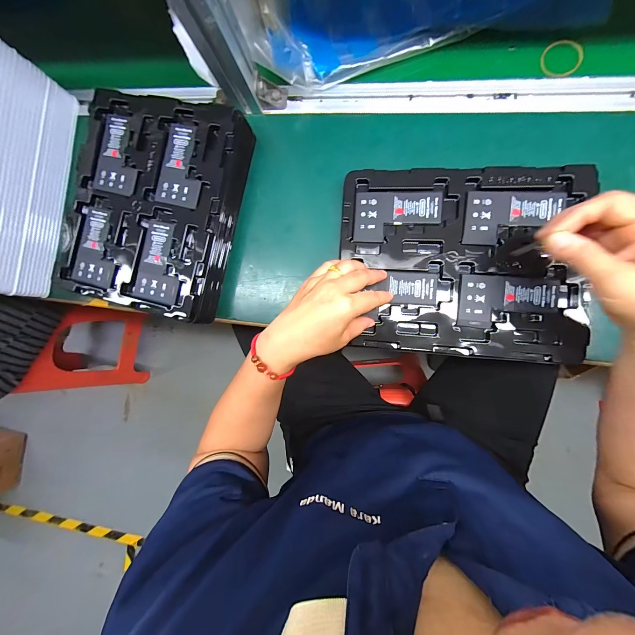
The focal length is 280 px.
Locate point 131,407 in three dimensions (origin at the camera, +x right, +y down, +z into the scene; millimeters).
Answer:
(-826, 402, 1230)

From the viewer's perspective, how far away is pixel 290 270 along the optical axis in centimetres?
38.6

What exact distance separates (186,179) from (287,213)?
0.134 m

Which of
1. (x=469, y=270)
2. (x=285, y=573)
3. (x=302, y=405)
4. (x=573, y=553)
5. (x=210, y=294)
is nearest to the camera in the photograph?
(x=285, y=573)

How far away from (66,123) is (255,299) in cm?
41.0

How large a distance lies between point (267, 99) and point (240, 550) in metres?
0.506

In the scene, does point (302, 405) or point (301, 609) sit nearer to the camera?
point (301, 609)

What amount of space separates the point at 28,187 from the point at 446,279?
23.38 inches

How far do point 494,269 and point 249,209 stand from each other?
0.327 meters

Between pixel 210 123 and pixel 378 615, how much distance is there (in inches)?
19.00

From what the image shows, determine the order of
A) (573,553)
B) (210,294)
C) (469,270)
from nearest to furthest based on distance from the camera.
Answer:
(573,553)
(469,270)
(210,294)

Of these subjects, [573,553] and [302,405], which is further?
[302,405]

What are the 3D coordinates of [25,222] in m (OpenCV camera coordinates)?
(-0.430, -0.139, 0.407)

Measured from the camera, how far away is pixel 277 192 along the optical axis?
0.391m

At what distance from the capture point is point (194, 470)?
30.4 cm

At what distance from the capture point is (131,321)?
3.553ft

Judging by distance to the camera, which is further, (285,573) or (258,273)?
(258,273)

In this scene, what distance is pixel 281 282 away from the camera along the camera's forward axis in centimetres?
38.9

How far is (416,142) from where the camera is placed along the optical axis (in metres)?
0.365

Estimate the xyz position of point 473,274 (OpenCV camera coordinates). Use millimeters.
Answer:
(185, -51, 327)

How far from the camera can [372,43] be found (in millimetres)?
357

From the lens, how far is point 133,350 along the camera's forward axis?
114.0 centimetres

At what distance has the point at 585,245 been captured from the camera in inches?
8.77
